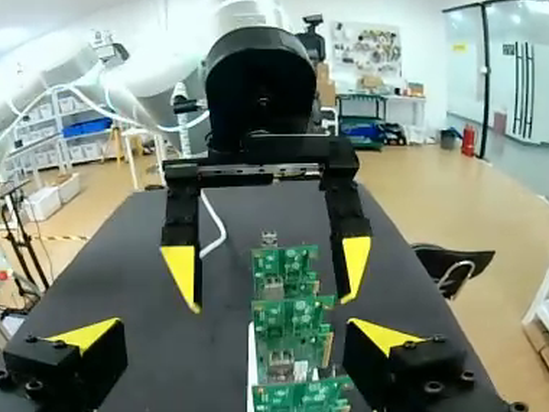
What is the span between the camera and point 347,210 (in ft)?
0.62

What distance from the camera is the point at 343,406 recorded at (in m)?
0.17

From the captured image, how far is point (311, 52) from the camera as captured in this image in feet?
6.92

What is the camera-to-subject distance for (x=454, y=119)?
3910mm

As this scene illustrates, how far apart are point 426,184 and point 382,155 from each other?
3.062 feet

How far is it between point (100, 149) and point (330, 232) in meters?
4.36

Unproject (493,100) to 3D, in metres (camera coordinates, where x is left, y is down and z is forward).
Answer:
(-2.954, -1.419, 3.122)

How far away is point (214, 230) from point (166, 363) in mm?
336

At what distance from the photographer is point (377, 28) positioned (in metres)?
3.33

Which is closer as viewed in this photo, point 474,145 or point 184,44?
point 184,44

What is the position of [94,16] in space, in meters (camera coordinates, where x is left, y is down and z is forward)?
(2.323, -2.597, 2.975)

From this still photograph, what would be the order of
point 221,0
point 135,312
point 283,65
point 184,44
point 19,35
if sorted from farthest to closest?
point 19,35
point 135,312
point 184,44
point 221,0
point 283,65

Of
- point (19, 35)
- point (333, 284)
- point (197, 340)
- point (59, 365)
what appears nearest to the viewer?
point (59, 365)

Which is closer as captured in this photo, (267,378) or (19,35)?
(267,378)

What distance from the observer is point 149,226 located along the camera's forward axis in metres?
0.66

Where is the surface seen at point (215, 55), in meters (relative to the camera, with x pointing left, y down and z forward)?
(0.032, -0.086, 0.156)

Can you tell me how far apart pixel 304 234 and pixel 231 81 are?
466 mm

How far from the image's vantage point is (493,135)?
3302 millimetres

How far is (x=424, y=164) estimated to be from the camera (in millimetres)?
3218

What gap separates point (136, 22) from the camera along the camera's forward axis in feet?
10.23

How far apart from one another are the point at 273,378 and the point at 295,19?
389.3cm

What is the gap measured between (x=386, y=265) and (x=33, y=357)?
1.691 ft

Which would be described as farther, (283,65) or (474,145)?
(474,145)
